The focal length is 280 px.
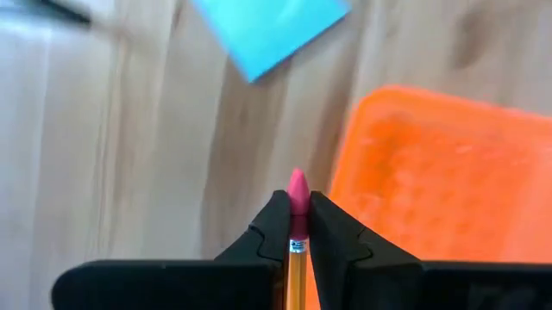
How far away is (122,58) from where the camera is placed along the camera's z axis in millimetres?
196

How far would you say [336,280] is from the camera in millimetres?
67

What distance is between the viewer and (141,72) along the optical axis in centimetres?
19.5

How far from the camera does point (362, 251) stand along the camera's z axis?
2.46 inches

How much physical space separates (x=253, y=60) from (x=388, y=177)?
0.118 meters

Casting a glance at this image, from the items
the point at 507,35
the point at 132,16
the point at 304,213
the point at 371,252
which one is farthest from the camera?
the point at 132,16

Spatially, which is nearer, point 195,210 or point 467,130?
point 467,130

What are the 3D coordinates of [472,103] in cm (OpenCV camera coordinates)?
(12.1, -3.4, 17.3)

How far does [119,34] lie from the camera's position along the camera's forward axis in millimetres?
194

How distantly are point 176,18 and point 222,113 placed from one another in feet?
0.234

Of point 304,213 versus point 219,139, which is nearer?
point 304,213

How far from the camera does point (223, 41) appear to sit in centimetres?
18.6

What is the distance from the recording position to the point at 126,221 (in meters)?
0.210

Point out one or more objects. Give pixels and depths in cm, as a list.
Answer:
- pencil [295, 259]: 9.4 cm

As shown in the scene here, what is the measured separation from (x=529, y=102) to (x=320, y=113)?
12.7 cm

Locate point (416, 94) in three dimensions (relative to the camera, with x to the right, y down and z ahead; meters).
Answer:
(0.087, -0.040, 0.176)

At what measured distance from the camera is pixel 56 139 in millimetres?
209

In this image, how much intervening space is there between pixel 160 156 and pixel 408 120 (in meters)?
0.171
